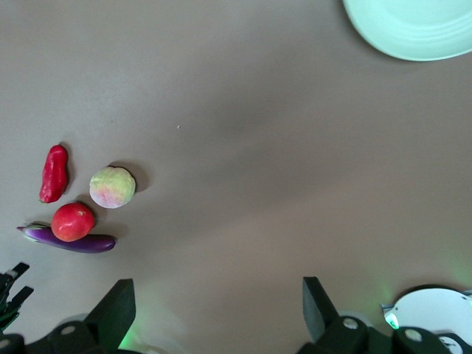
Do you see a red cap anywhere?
no

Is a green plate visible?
yes

